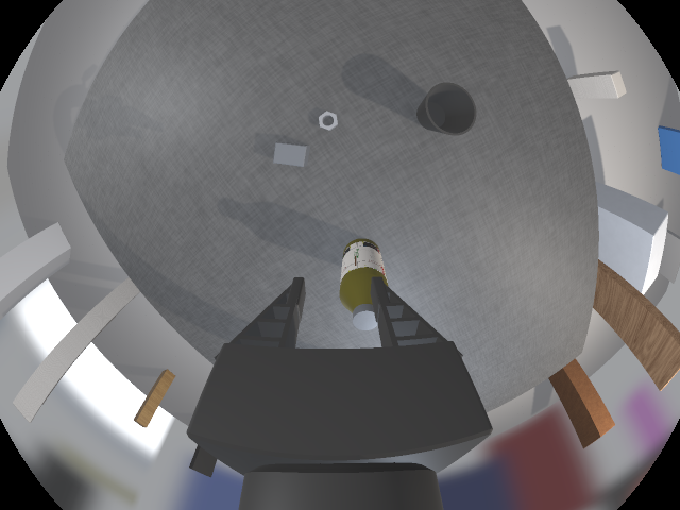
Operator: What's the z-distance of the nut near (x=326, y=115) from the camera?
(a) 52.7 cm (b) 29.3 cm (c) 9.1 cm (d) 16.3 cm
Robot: b
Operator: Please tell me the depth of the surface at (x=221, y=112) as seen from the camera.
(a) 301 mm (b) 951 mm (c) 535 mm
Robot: a
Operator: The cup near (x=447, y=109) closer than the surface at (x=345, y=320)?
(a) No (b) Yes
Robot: b
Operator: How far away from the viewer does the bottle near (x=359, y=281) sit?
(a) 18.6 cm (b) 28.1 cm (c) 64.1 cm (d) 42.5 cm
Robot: b
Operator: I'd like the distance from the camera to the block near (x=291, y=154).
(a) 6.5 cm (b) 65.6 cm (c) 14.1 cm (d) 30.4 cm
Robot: d
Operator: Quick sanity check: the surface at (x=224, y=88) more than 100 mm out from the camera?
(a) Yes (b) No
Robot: a
